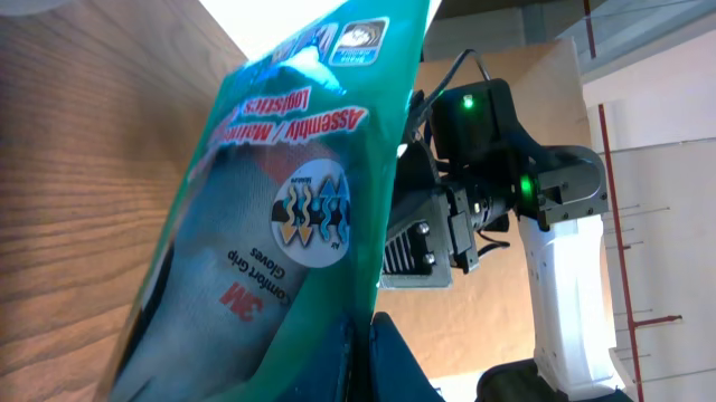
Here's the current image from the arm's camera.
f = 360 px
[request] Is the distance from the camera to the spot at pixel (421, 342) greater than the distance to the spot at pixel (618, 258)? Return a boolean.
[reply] False
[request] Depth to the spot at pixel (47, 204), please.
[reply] 18.3 cm
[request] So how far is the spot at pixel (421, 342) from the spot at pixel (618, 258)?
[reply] 227.0 cm
